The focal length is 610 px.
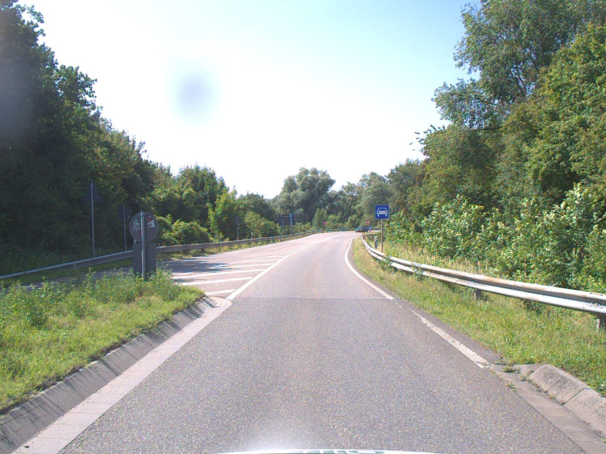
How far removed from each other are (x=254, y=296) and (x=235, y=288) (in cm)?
186

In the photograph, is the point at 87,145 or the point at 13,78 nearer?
the point at 13,78

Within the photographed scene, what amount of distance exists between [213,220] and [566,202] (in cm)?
5338

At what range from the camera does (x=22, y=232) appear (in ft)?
84.3

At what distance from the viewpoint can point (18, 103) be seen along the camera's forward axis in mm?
24410

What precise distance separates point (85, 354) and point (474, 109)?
29892mm

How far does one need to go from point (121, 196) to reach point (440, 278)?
27070 millimetres

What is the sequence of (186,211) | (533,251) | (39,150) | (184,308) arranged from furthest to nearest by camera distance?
(186,211) → (39,150) → (533,251) → (184,308)

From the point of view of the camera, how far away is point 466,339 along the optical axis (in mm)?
8641

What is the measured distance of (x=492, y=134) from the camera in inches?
1365

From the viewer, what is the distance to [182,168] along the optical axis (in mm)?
61832

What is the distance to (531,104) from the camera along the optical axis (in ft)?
88.7

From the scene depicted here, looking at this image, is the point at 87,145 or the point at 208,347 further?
the point at 87,145

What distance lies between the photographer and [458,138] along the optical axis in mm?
32494

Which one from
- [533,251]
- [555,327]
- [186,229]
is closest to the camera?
[555,327]

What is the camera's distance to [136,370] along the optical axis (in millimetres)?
6421

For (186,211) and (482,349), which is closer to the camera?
(482,349)

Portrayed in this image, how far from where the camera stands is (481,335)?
27.8 ft

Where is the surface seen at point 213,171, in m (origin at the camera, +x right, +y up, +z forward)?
(-11.19, 6.55, 76.42)

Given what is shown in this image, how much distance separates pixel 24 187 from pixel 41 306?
817 inches

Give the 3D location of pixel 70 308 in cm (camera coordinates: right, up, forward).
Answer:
(-331, -110, 872)

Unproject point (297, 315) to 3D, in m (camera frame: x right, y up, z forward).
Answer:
(-0.10, -1.48, 10.73)

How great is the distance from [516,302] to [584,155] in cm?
761
